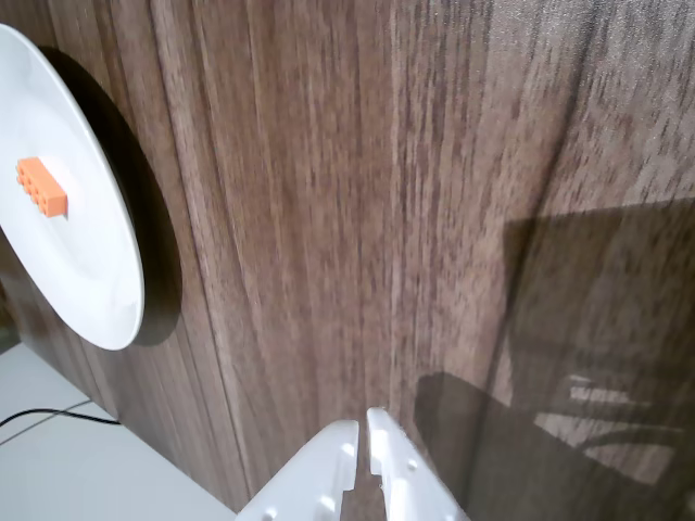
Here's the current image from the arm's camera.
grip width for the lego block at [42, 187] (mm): 17
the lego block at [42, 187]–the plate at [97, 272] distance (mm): 55
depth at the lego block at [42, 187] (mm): 213
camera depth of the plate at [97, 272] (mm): 232
